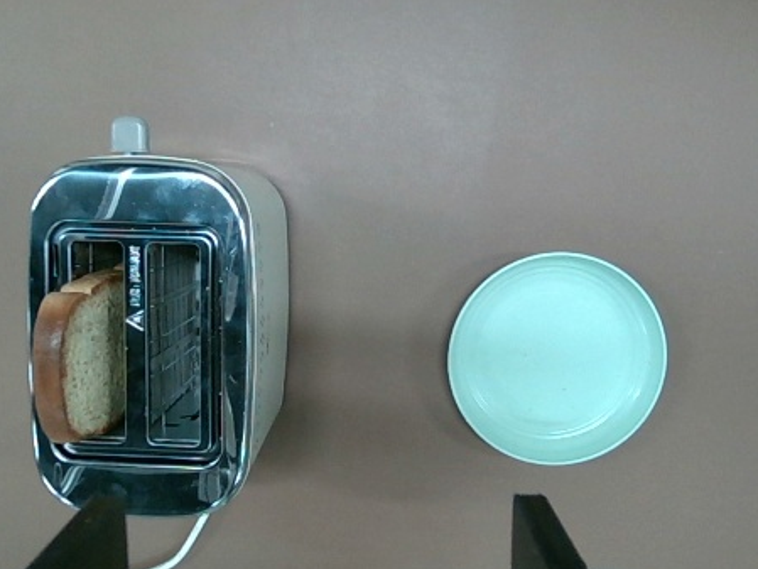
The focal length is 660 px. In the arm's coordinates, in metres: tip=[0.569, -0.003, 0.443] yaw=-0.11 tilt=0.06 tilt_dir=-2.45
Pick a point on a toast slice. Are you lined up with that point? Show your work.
Toast slice: at (78, 338)
Going straight down, the gripper lands at: (372, 264)
Error right in the picture ≈ -0.179 m
Error up in the picture ≈ -0.016 m
Picture right, in the arm's axes = (cos(yaw), sin(yaw)) = (cos(-0.11), sin(-0.11)) = (0.994, -0.110)
Picture up, in the arm's axes = (-sin(yaw), cos(yaw)) = (0.110, 0.994)
Move = error right · picture right + error up · picture up = -0.179 · (0.994, -0.110) + (-0.016) · (0.110, 0.994) = (-0.180, 0.004) m
Target = tip + move = (0.569, -0.003) + (-0.180, 0.004) = (0.389, 0.001) m
Distance to move = √((-0.180)² + 0.004²) = 0.180 m
Lined up (within 0.02 m)? 0.180 ≥ 0.02, so no
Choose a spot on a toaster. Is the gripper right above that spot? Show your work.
Toaster: at (191, 228)
Going straight down, the gripper lands at: (372, 264)
Error right in the picture ≈ -0.112 m
Error up in the picture ≈ 0.050 m
Picture right, in the arm's axes = (cos(yaw), sin(yaw)) = (cos(-0.11), sin(-0.11)) = (0.994, -0.110)
Picture up, in the arm's axes = (-sin(yaw), cos(yaw)) = (0.110, 0.994)
Move = error right · picture right + error up · picture up = -0.112 · (0.994, -0.110) + 0.050 · (0.110, 0.994) = (-0.106, 0.062) m
Target = tip + move = (0.569, -0.003) + (-0.106, 0.062) = (0.463, 0.059) m
Distance to move = √((-0.106)² + 0.062²) = 0.123 m
Lined up (within 0.02 m)? 0.123 ≥ 0.02, so no
